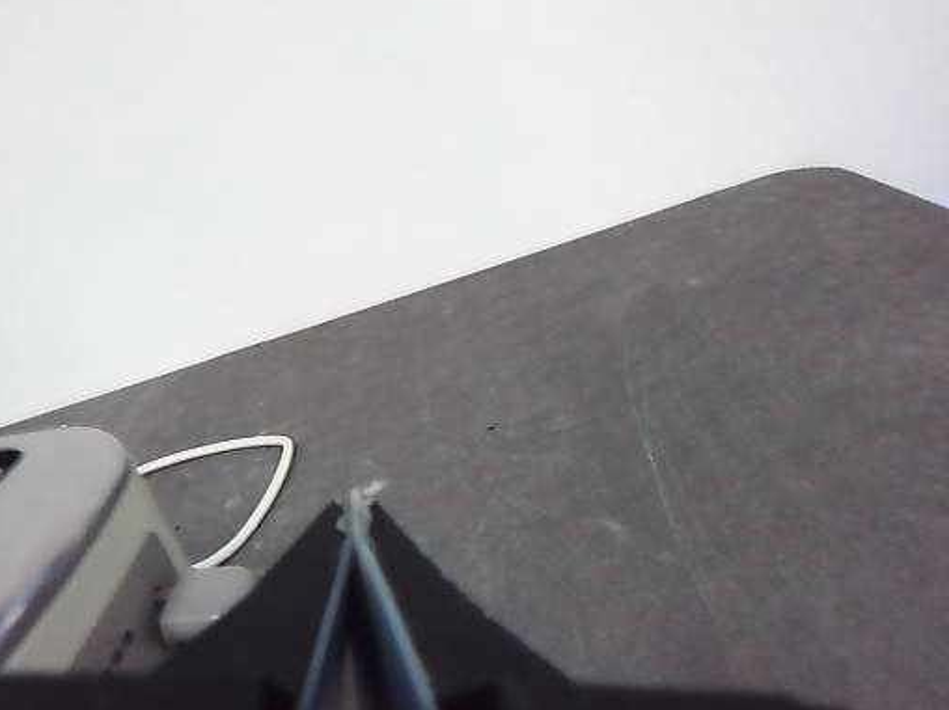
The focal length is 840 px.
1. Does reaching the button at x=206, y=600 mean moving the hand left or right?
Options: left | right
left
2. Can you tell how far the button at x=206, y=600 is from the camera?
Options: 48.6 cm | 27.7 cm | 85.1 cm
27.7 cm
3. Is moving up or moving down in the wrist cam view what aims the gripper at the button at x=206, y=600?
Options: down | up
down
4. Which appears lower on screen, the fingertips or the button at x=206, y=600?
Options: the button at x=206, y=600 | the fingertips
the button at x=206, y=600
